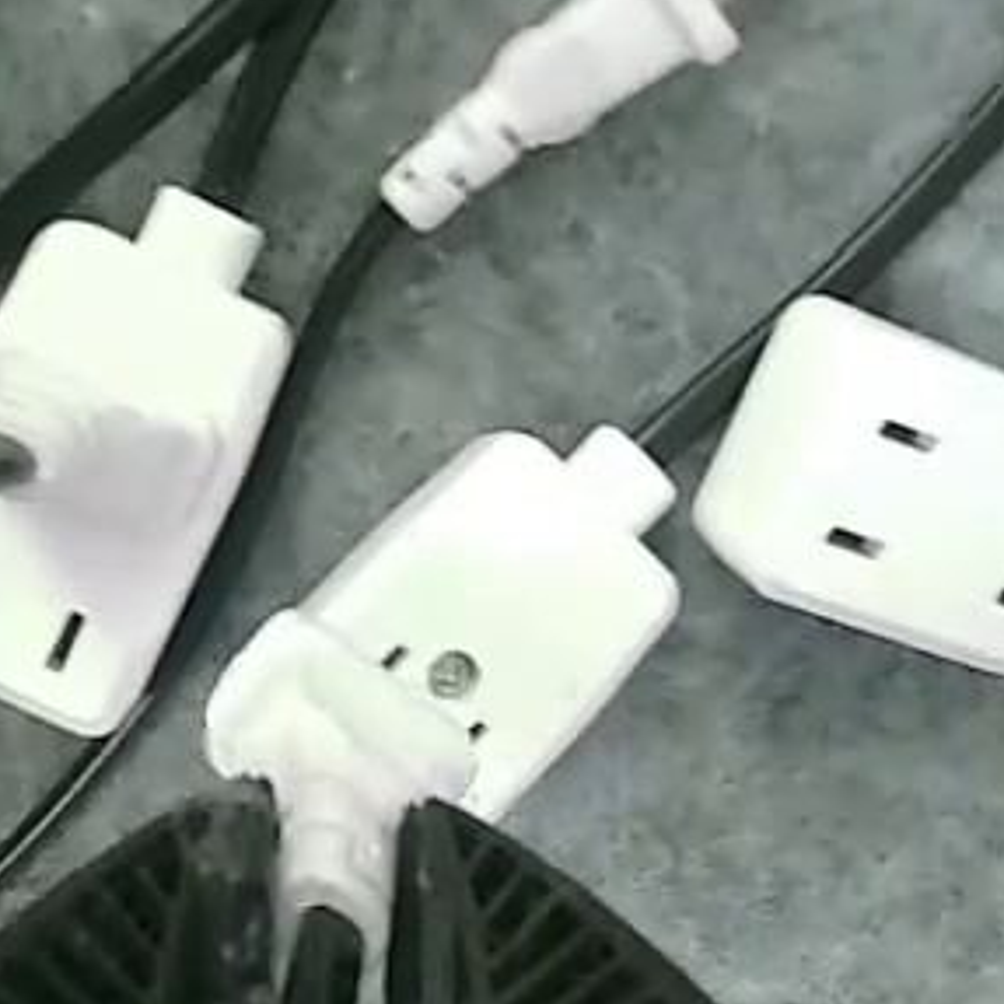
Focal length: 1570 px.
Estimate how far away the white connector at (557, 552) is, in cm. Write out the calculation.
Actual span: about 3.6 cm
Endpoints: (416, 694), (648, 462)
Apparent span = sqrt((648 - 416)^2 + (694 - 462)^2) = 328 px
Depth = focal length * actual span / apparent span = 1570 * 3.6 / 328 = 17.2 cm
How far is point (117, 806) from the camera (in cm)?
19.1
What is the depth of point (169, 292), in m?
0.161
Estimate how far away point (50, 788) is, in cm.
19.0
